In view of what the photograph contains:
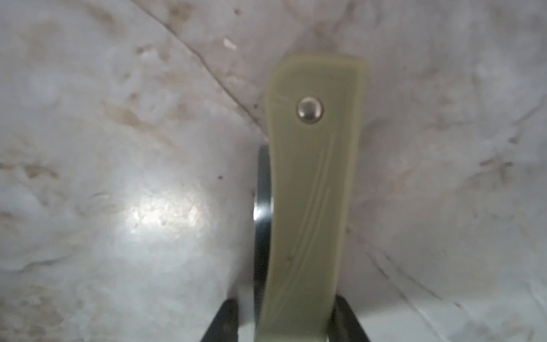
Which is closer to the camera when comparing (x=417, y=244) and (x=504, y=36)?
(x=504, y=36)

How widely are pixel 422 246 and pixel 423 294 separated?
0.059ft

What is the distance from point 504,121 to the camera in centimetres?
7.0

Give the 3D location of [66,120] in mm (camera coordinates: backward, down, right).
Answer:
(-75, -12, -51)

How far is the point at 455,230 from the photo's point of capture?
0.276 ft

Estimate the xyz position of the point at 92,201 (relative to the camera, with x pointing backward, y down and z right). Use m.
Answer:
(-0.084, 0.007, -0.050)

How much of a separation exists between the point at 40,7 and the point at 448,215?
0.365 ft

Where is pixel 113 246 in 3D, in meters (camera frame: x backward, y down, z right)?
(-0.091, 0.020, -0.047)

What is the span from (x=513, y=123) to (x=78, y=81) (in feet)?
0.349

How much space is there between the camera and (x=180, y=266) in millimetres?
93

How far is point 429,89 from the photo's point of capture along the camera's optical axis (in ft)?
0.222

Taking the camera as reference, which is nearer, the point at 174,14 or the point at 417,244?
the point at 174,14

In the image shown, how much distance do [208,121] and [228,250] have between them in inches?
1.47

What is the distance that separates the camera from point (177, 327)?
104 millimetres

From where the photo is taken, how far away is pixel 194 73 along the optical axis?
0.068 metres

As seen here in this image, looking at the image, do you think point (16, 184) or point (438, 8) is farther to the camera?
point (16, 184)

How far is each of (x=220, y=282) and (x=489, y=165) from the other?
8.3 centimetres

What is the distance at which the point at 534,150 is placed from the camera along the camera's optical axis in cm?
7.3

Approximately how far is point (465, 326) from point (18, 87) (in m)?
0.145

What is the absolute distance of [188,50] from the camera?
66 mm

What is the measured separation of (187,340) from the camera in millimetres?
107
